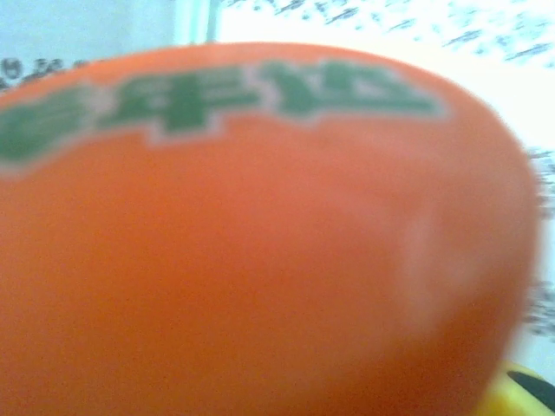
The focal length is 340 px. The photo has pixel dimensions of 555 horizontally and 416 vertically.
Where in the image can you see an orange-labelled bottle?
(260, 243)

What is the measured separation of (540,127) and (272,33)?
0.962 ft

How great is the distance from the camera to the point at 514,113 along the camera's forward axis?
12.97 inches

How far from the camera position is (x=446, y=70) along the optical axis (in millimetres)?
338

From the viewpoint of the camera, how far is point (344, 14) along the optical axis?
0.355m

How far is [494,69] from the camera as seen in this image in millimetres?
324

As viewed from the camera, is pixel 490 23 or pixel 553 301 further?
pixel 553 301

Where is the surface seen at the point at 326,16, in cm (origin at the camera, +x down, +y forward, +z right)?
(-20.8, 36.2, 5.8)

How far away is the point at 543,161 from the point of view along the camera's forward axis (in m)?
0.335

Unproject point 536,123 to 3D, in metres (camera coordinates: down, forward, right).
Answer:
(-0.084, 0.326, 0.256)

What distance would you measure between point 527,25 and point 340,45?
16.8 centimetres

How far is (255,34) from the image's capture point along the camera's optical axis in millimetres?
396

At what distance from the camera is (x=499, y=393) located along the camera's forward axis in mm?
57

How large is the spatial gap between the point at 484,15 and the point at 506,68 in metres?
0.053

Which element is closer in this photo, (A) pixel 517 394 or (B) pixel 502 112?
(A) pixel 517 394

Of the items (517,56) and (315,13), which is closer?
(517,56)

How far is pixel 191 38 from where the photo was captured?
1.311 ft

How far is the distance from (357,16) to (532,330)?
40.8cm
